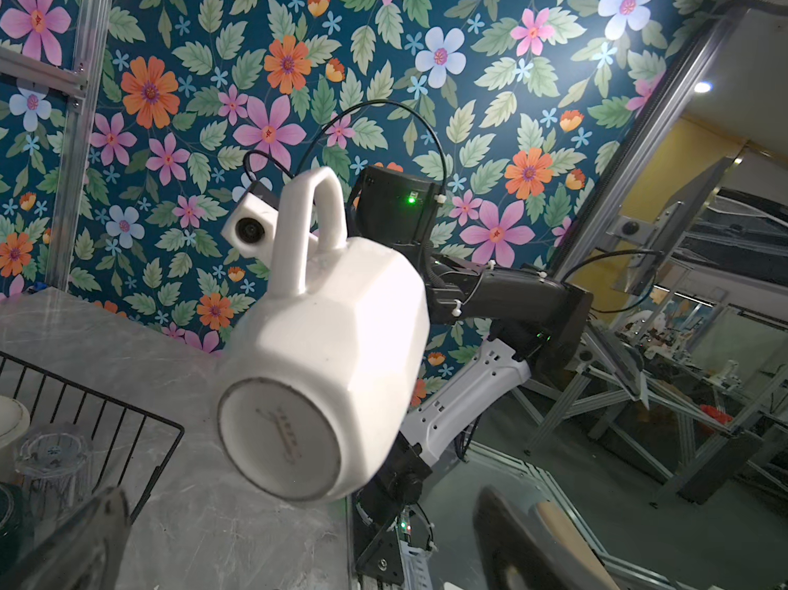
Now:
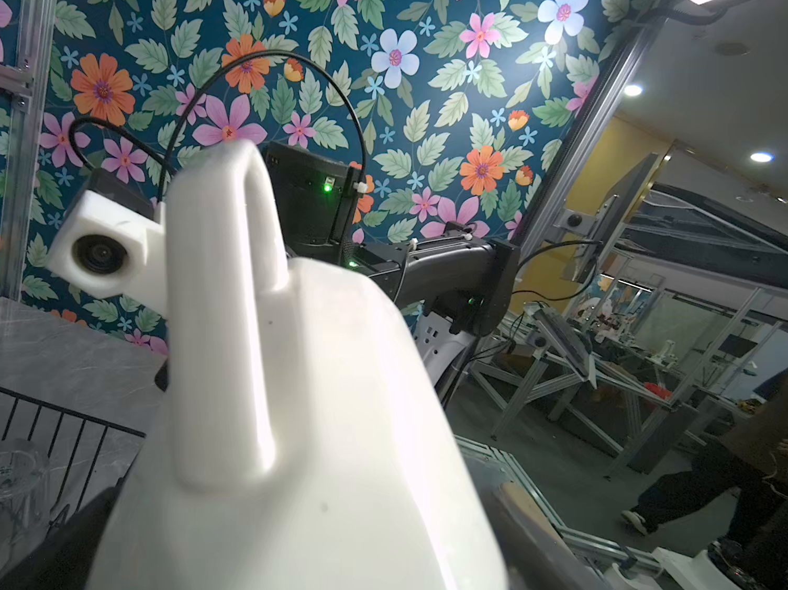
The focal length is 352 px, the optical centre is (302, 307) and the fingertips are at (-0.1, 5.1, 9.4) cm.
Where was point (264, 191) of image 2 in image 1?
[338, 198]
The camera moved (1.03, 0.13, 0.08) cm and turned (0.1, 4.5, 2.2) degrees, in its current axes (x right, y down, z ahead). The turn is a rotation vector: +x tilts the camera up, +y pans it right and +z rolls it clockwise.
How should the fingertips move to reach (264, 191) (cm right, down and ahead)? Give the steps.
Same point in image 1: (338, 198)
Lens distortion: small
Corrected for the turn = (338, 198) rotated by (-0.1, -4.5, -2.2) degrees = (306, 198)
Parallax in x = 306 - 264 = 42 px
Pixels from centre = 306 - 302 = 4 px
Depth = (focal length * move right - pixels from centre * move ahead) / parallax = (352 * 1.03 - 4 * 0.08) / 42 = (362.56 - 0.32) / 42 = 362.24 / 42 = 8.6 cm
Right of the camera ~ -0.9 cm
Down from the camera ~ -2.7 cm
Offset = (right, down, depth) - fingertips = (-0.9, -2.7, 8.6) - (-0.1, 5.1, 9.4) = (-0.8, -7.8, -0.8) cm
Between the fingers? no
